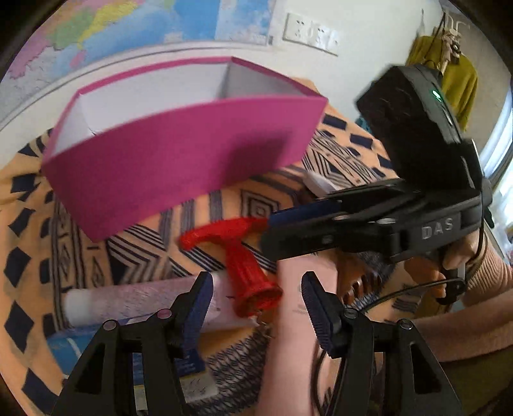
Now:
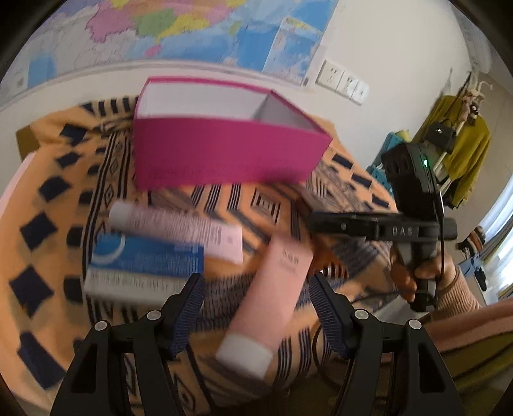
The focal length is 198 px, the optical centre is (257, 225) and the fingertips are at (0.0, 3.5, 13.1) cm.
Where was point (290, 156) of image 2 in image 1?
[275, 135]
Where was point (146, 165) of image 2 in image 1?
[89, 211]
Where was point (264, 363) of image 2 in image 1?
out of view
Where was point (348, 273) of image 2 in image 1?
[381, 281]
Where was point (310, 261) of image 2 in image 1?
[335, 281]
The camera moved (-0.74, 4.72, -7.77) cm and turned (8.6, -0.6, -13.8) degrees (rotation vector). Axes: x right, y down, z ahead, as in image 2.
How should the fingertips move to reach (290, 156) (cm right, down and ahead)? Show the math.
In image 1: (275, 135)
Lens distortion: small
Corrected for the turn = (275, 135) rotated by (-8.6, 0.6, 13.8) degrees = (293, 175)
Parallax in y = 175 - 156 = 19 px
Pixels from centre = 175 - 225 = -50 px
Depth = (focal length × move down - pixels from centre × move ahead) / parallax = (198 × 4.72 - (-50) × (-7.77)) / 19 = (934.56 - 388.5) / 19 = 546.06 / 19 = 28.7 cm
Right of the camera ≈ 5.0 cm
Down from the camera ≈ -10.5 cm
From the fingertips = (right, down, depth) - fingertips = (5.0, -10.5, 28.7) - (0.0, 3.5, 13.1) = (5.0, -14.0, 15.6) cm
Would the fingertips close on that exact spot? no
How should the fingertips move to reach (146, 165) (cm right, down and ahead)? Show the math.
In image 1: (89, 211)
Lens distortion: too large to triangulate
Estimated depth ≈ 20.3 cm
Right of the camera ≈ -13.3 cm
Down from the camera ≈ -7.1 cm
From the fingertips = (right, down, depth) - fingertips = (-13.3, -7.1, 20.3) - (0.0, 3.5, 13.1) = (-13.3, -10.6, 7.2) cm
Would the fingertips close on that exact spot? no
